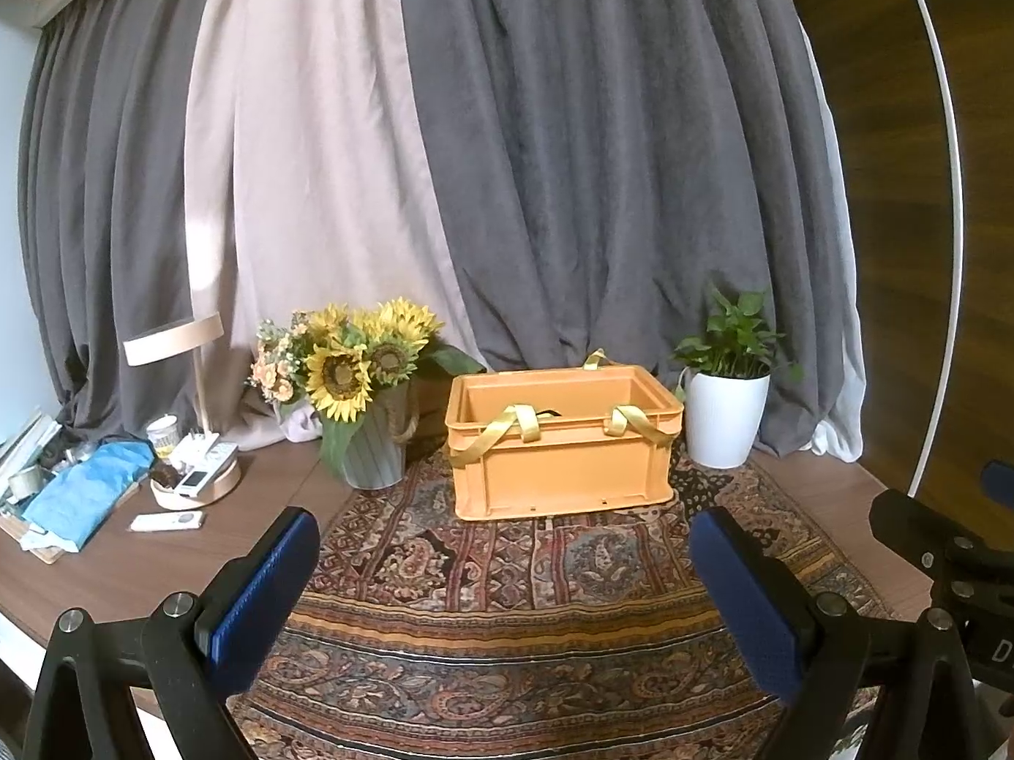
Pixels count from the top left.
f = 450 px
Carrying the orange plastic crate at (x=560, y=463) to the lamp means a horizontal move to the left in the frame.
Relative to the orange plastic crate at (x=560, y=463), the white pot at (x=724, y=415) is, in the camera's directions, 26.0 cm to the right, 5.1 cm up and 6.3 cm forward.
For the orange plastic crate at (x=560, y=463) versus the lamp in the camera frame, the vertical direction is down.
